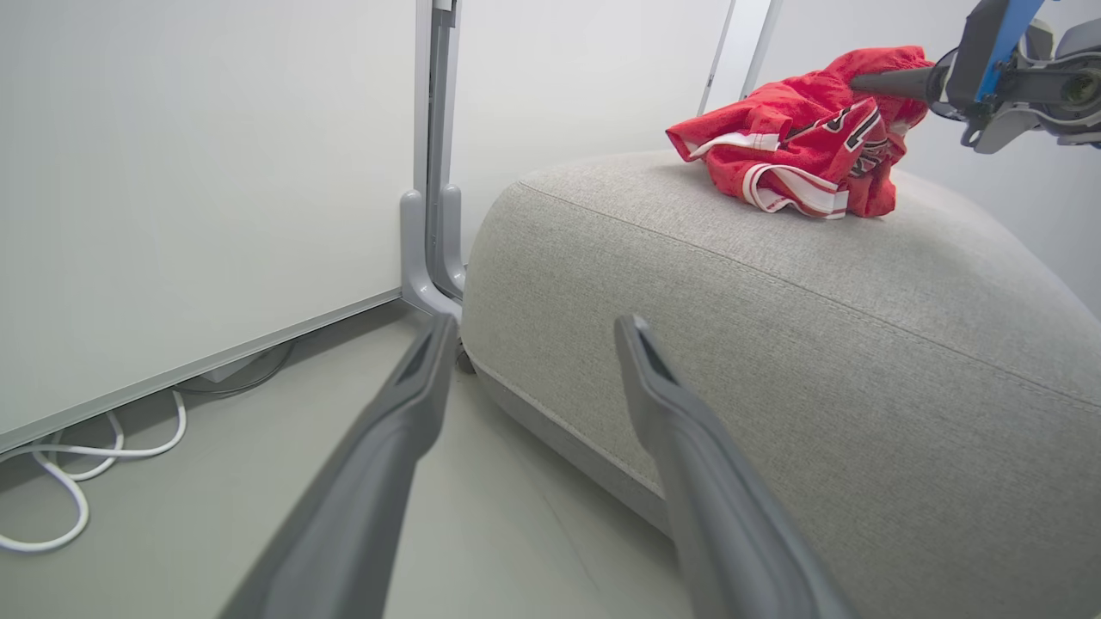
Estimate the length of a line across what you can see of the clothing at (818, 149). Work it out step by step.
Actual span ≈ 12.8 cm
Edges: (791, 77), (844, 214)
Span in pixels = √((844 - 791)² + (214 - 77)²) = 147 px
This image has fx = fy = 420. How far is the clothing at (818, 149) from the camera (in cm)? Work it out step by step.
Depth = focal length × actual span / span in pixels = 420 × 12.8 / 147 = 36.6 cm
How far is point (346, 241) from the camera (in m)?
0.584
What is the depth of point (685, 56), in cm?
112.6
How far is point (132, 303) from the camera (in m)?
0.410
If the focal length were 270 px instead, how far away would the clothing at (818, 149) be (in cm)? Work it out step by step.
Depth = focal length × actual span / span in pixels = 270 × 12.8 / 147 = 23.5 cm
